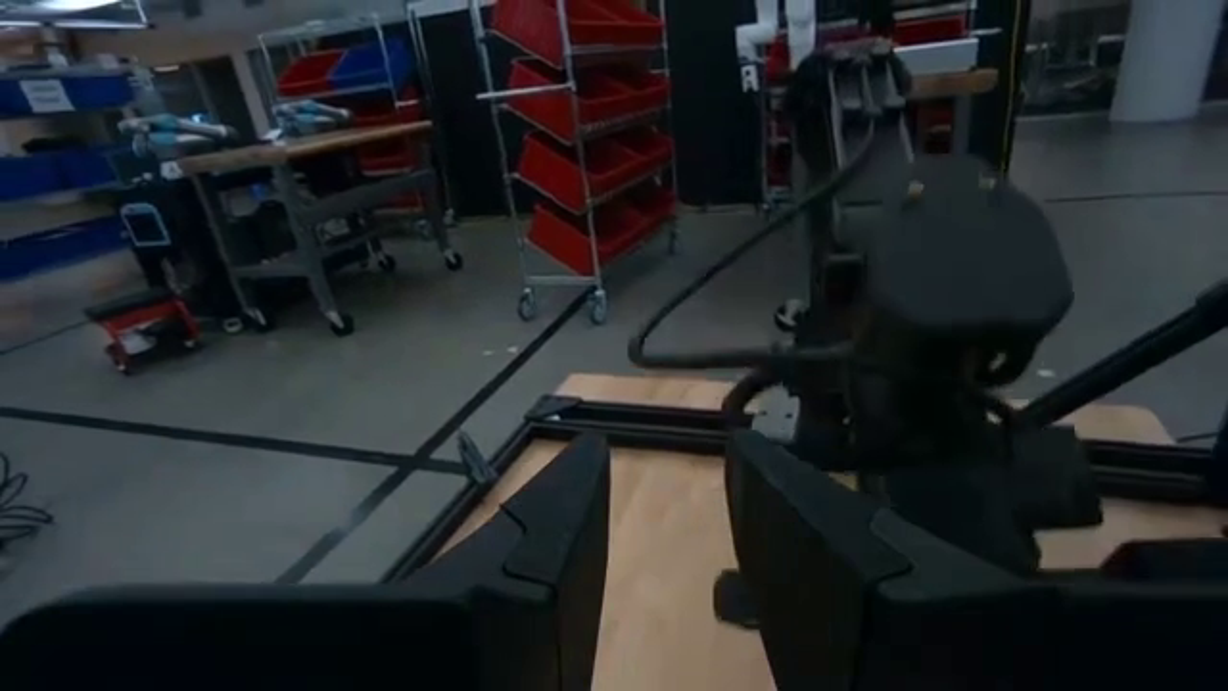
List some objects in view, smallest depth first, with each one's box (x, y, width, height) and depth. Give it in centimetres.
wooden workbench: [443, 374, 785, 317]; 52.0 cm
wooden workbench: [909, 67, 89, 33]; 215.8 cm
red plastic bin: [508, 60, 160, 84]; 299.6 cm
red plastic bin: [528, 202, 128, 74]; 311.6 cm
red plastic bin: [518, 134, 127, 79]; 314.0 cm
wooden workbench: [177, 121, 255, 56]; 328.7 cm
red rolling stool: [84, 288, 116, 86]; 335.5 cm
red plastic bin: [612, 127, 61, 50]; 350.7 cm
red plastic bin: [626, 182, 49, 50]; 361.8 cm
blue plastic bin: [0, 217, 129, 65]; 462.9 cm
blue plastic bin: [58, 146, 59, 44]; 473.4 cm
red plastic bin: [349, 88, 75, 39]; 482.2 cm
white column: [1111, 0, 113, 123]; 483.0 cm
blue plastic bin: [328, 40, 86, 54]; 484.6 cm
red plastic bin: [276, 50, 69, 48]; 488.3 cm
blue plastic bin: [61, 75, 73, 34]; 488.8 cm
white column: [230, 50, 41, 86]; 528.3 cm

